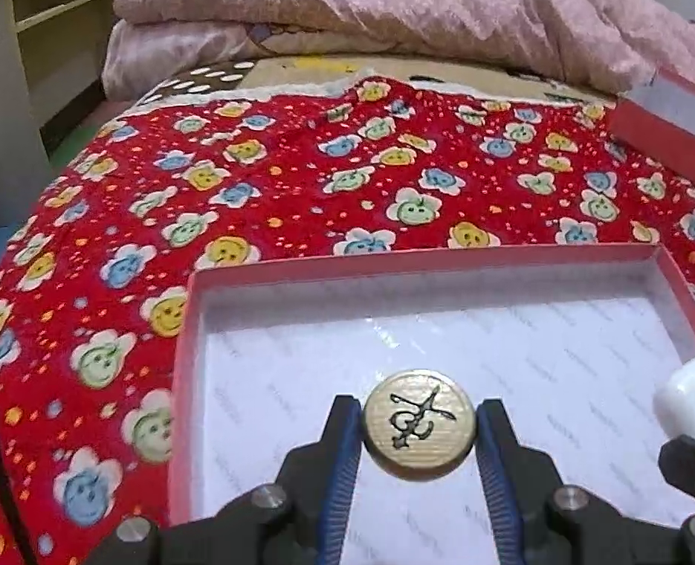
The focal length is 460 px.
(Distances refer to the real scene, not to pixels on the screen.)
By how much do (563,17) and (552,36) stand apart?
3.9cm

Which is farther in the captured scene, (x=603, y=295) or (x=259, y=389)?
(x=603, y=295)

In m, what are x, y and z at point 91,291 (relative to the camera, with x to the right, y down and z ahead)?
(-0.166, 0.004, 0.261)

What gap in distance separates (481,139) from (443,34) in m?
0.322

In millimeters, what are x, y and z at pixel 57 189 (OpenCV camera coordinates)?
(-285, -90, 372)

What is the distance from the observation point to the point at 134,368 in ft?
0.729

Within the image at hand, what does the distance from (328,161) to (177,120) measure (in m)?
0.202

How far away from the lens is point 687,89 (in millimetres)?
446

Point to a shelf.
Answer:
(24, 32)

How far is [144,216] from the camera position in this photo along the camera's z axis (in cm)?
31.3

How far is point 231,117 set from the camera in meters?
0.449

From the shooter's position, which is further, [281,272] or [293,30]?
[293,30]

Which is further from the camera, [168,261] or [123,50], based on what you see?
[123,50]

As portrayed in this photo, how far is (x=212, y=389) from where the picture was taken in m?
0.215

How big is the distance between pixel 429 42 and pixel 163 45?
0.434 m

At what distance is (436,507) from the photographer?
7.09 inches

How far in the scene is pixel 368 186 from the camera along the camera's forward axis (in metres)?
0.330

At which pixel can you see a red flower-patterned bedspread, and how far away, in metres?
(299, 181), 0.351 metres

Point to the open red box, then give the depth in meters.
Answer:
(433,262), 0.236 meters

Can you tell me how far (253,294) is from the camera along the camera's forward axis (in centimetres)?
23.5
